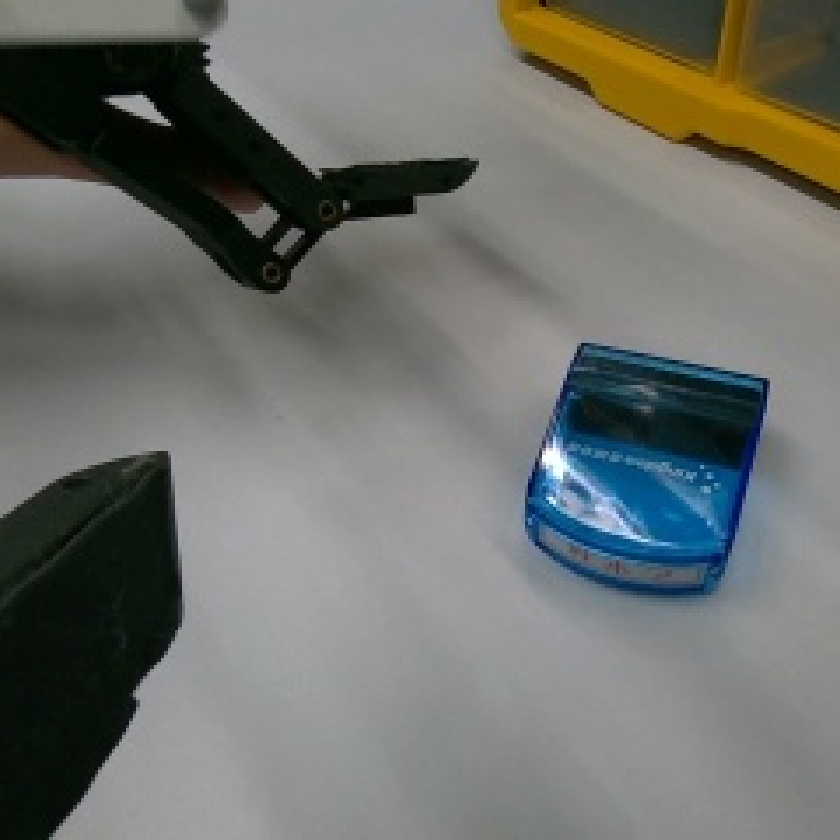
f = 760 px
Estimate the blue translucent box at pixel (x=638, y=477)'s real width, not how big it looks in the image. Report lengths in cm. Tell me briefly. roughly 4.6 centimetres
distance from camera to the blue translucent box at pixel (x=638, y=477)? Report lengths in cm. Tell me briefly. 17.5 centimetres.
